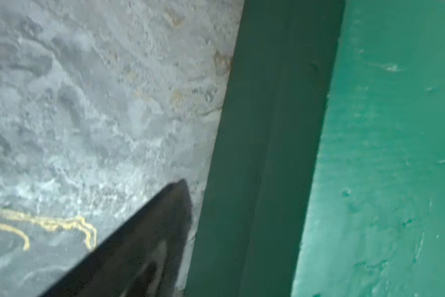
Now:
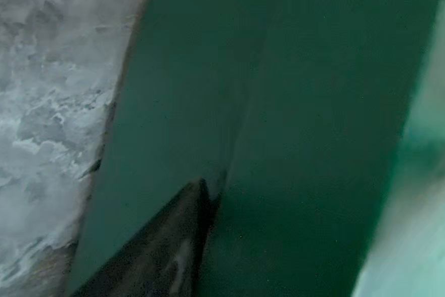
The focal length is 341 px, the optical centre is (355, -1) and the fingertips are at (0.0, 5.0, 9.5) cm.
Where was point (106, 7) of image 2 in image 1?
[197, 131]
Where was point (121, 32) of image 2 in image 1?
[207, 144]
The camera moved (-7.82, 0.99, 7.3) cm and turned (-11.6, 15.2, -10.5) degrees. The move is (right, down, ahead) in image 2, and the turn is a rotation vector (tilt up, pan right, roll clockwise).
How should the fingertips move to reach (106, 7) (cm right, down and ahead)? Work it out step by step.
In image 1: (197, 131)
Lens distortion: small
Without the rotation = (197, 131) rotated by (11.6, -15.2, 10.5) degrees = (62, 30)
Parallax in x = 62 - 106 = -44 px
Pixels from centre = 62 - 355 = -293 px
Depth = (focal length * move right - pixels from centre * move ahead) / parallax = (341 * (-7.82) - (-293) * 7.3) / (-44) = (-2666.62 - (-2138.9)) / (-44) = -527.72 / (-44) = 12.0 cm
Right of the camera = (x - centre x) * depth / focal length = (106 - 355) * 12.0 / 341 = -8.8 cm
Down from the camera = (y - centre y) * depth / focal length = (7 - (-1)) * 12.0 / 341 = 0.3 cm
Offset = (right, down, depth) - fingertips = (-8.8, 0.3, 12.0) - (0.0, 5.0, 9.5) = (-8.8, -4.7, 2.5) cm
Between the fingers? no
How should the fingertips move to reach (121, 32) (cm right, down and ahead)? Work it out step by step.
In image 1: (207, 144)
Lens distortion: small
Without the rotation = (207, 144) rotated by (11.6, -15.2, 10.5) degrees = (74, 45)
Parallax in x = 74 - 121 = -47 px
Pixels from centre = 74 - 355 = -281 px
Depth = (focal length * move right - pixels from centre * move ahead) / parallax = (341 * (-7.82) - (-281) * 7.3) / (-47) = (-2666.62 - (-2051.3)) / (-47) = -615.32 / (-47) = 13.1 cm
Right of the camera = (x - centre x) * depth / focal length = (121 - 355) * 13.1 / 341 = -9.0 cm
Down from the camera = (y - centre y) * depth / focal length = (32 - (-1)) * 13.1 / 341 = 1.3 cm
Offset = (right, down, depth) - fingertips = (-9.0, 1.3, 13.1) - (0.0, 5.0, 9.5) = (-9.0, -3.7, 3.6) cm
Between the fingers? no
